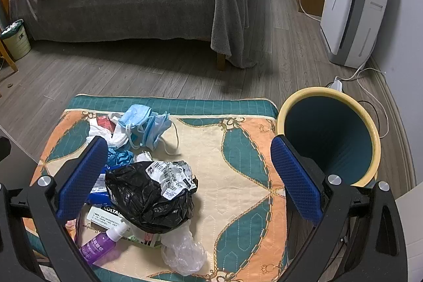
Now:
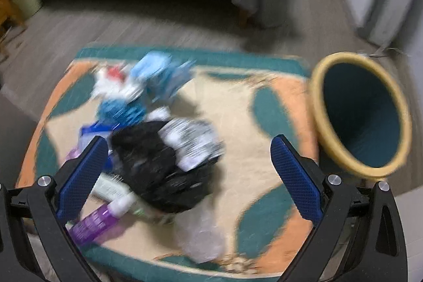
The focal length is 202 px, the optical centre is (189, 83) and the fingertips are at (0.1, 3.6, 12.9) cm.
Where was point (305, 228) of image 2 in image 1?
[281, 243]
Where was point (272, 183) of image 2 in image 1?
[245, 209]
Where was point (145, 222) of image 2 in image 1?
[138, 246]
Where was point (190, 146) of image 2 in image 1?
[172, 180]
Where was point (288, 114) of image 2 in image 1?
[257, 150]
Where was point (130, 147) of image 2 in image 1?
[121, 184]
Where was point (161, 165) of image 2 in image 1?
[148, 196]
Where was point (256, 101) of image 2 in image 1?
[229, 141]
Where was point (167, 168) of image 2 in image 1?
[153, 198]
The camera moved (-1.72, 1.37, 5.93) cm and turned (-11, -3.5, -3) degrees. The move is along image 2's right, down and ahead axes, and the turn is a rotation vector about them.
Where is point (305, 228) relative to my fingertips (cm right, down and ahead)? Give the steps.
Same point in image 1: (281, 243)
Lens distortion: too large to triangulate
Depth by eye ≈ 18.5 cm
Right of the camera ≈ 15.6 cm
Down from the camera ≈ 19.5 cm
From the fingertips = (right, down, depth) − fingertips = (15.6, 19.5, 18.5) − (0.1, 3.6, 12.9) = (15.5, 15.9, 5.6) cm
Would closing now pinch that exact spot? no
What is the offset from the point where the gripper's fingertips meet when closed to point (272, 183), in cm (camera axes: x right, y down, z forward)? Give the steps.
Same point in image 1: (245, 209)
Lens distortion: too large to triangulate
Depth by eye ≈ 23.5 cm
Right of the camera ≈ 11.4 cm
Down from the camera ≈ 13.8 cm
From the fingertips = (right, down, depth) − fingertips = (11.4, 13.8, 23.5) − (0.1, 3.6, 12.9) = (11.3, 10.2, 10.6) cm
Would closing now pinch that exact spot? no
